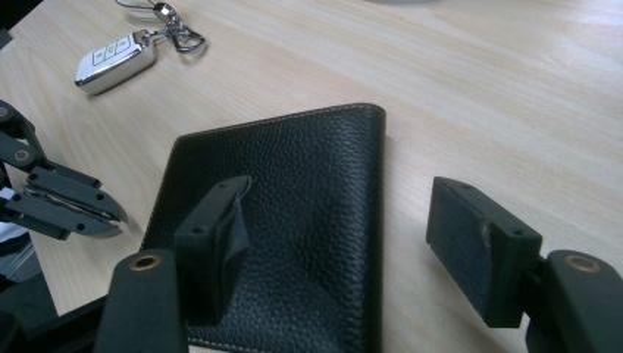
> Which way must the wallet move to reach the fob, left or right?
left
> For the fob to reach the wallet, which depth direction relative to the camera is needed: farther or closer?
closer
